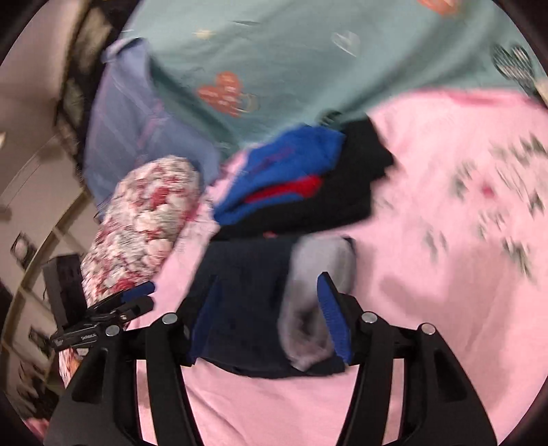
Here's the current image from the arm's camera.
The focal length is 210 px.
At which pixel can you see a cushion, and how far away, in inches? Write "unknown" for anything that's not in the picture.

x=144, y=219, 20.0 inches

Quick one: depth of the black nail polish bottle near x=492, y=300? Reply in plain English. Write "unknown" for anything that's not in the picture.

unknown

Looking at this photo, what's the depth of the spot at pixel x=304, y=164? Reply in plain English.

The spot at pixel x=304, y=164 sits about 11.0 inches away.

please estimate depth for the spot at pixel x=291, y=145
Reply in plain English.

It's roughly 12.5 inches from the lens.

